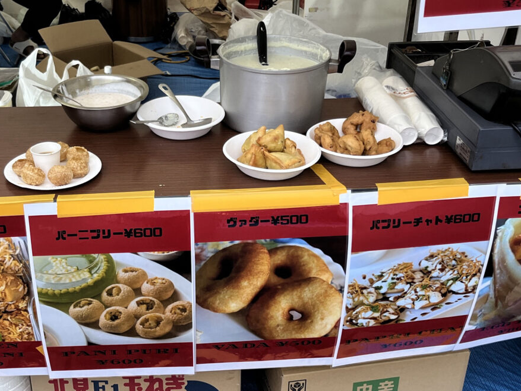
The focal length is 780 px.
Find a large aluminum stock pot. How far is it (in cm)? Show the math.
Position in the image: (276, 82)
Endpoints: (220, 98), (353, 56)
Size in the image = √((353 − 220)² + (98 − 56)²) = 139 px
True size ≈ 29.2 cm
Distance from the camera = focal length × true size / size in the image = 780 × 29.2 / 139 = 163.9 cm
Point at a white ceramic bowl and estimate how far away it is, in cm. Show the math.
Position in the image: (356, 159)
Endpoints: (309, 139), (403, 145)
Size in the image = √((403 − 309)² + (145 − 139)²) = 94 px
True size ≈ 18.9 cm
Distance from the camera = focal length × true size / size in the image = 780 × 18.9 / 94 = 156.8 cm
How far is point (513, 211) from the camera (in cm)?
156.0
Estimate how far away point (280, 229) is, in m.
1.503
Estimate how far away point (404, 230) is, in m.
1.535
